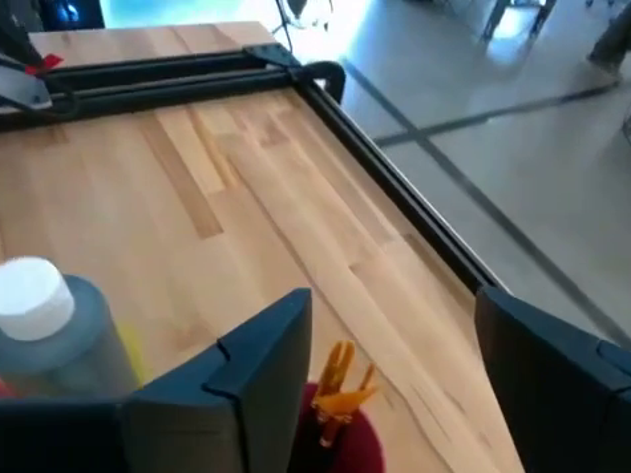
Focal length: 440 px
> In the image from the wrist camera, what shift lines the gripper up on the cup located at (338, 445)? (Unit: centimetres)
Shift 2.3 cm to the left and 11.2 cm down.
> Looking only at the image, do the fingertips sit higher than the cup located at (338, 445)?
Yes.
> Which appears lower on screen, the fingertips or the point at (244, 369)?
The point at (244, 369) is lower in the image.
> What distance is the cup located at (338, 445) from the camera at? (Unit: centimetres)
The depth is 20.8 cm.
